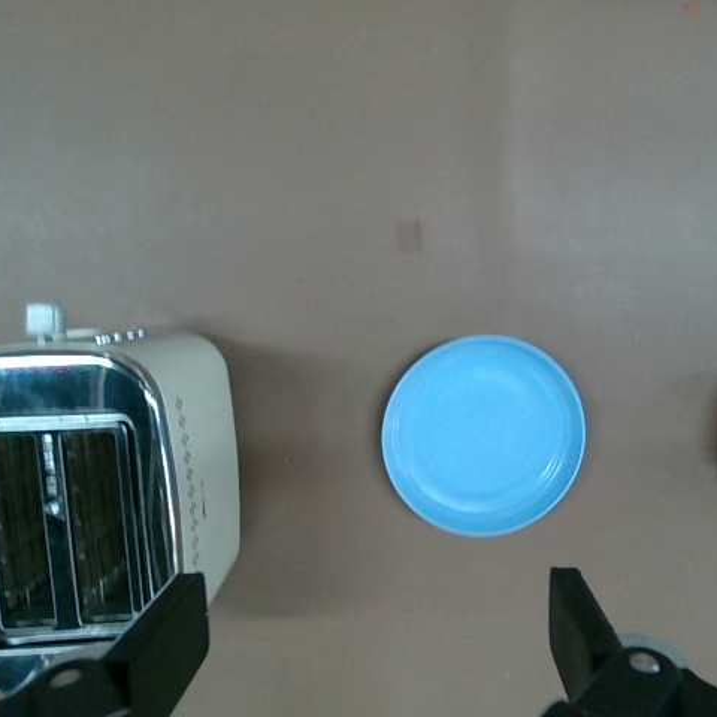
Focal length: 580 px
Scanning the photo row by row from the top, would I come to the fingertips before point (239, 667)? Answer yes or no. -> Yes
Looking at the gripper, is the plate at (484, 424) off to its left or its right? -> Right
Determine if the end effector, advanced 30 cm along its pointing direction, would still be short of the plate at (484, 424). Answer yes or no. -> Yes
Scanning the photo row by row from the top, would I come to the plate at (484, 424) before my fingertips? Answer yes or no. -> Yes
